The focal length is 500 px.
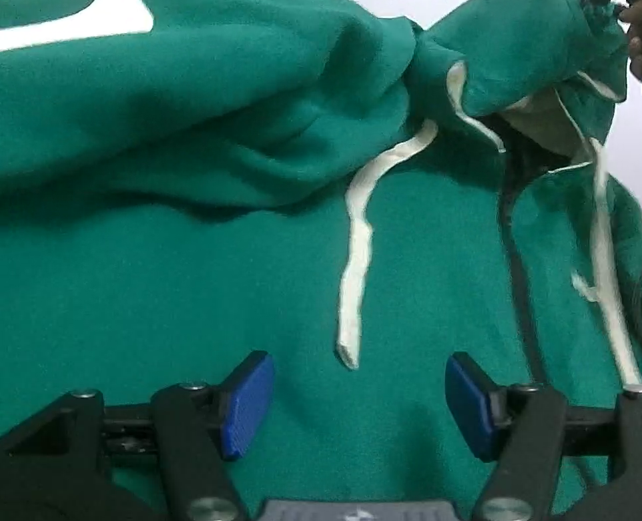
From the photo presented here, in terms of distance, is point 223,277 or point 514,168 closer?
point 223,277

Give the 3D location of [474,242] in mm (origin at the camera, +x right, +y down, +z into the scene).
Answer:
(91, -11, 287)

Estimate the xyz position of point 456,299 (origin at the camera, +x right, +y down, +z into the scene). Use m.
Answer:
(0.066, 0.019, 0.238)

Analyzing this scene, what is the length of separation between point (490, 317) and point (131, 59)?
19.9 centimetres

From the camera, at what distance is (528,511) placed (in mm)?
59

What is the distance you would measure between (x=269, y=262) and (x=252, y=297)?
0.022m

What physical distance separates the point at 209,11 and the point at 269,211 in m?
0.093

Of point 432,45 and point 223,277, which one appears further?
point 432,45

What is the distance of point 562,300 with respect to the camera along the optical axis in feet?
0.965

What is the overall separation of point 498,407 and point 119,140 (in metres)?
0.143

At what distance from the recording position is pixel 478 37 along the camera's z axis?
0.278m

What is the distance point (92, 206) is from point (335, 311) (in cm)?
10.4

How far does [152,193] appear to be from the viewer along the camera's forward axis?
19.2 cm

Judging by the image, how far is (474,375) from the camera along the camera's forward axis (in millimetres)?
124

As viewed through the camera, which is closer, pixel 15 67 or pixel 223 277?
pixel 15 67

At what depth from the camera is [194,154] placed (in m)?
0.193

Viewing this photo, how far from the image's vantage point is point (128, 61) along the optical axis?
146mm

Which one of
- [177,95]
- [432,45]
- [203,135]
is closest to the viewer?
[177,95]

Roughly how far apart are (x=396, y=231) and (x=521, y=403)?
163 millimetres

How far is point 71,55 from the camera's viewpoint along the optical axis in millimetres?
134

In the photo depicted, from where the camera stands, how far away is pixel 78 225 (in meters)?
0.166

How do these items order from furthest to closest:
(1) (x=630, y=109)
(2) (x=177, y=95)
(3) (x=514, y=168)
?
(1) (x=630, y=109) > (3) (x=514, y=168) > (2) (x=177, y=95)

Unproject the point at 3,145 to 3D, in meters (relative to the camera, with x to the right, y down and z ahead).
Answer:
(-0.099, -0.035, 0.128)
